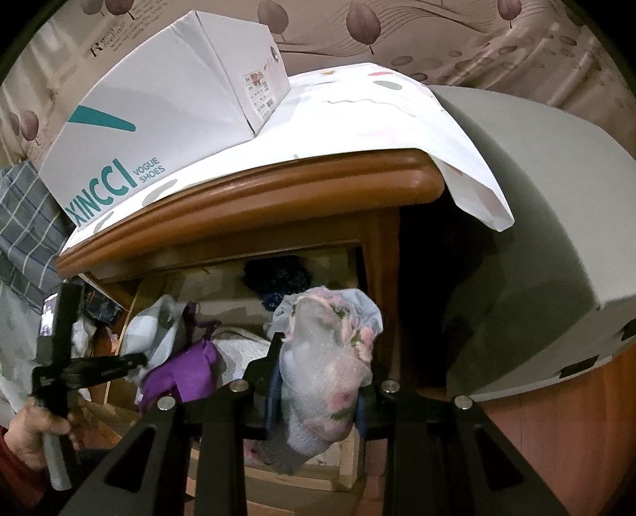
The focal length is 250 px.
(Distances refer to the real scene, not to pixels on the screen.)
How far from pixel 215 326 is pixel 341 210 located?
0.295 metres

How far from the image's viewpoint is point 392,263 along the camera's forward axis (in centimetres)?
19.4

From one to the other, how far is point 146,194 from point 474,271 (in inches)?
13.03

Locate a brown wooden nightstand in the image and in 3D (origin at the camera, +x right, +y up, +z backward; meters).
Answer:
[254,198], at (-0.030, 0.039, -0.118)

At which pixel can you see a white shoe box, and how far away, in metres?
(158,90), 0.106 metres

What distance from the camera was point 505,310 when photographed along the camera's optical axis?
0.160 metres

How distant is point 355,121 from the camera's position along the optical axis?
0.122 m

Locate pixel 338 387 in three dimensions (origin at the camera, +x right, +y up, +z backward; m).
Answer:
(0.008, -0.039, -0.079)

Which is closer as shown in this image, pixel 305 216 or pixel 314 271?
pixel 305 216

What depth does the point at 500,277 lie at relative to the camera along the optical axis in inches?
6.72

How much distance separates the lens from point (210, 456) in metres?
0.046

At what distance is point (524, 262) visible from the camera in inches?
5.02

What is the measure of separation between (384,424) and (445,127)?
0.608 ft

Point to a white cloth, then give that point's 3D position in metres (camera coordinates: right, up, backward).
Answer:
(357, 106), at (0.031, 0.119, -0.142)

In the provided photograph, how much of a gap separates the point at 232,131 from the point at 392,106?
0.112 metres

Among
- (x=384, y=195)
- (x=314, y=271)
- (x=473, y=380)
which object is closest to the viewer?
(x=384, y=195)

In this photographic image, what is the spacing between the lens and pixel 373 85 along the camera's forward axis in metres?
0.185

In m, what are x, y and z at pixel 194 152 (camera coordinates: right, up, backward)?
(-0.091, 0.092, -0.153)

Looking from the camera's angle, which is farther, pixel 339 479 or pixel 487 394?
pixel 487 394

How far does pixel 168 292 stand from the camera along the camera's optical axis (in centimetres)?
40.2
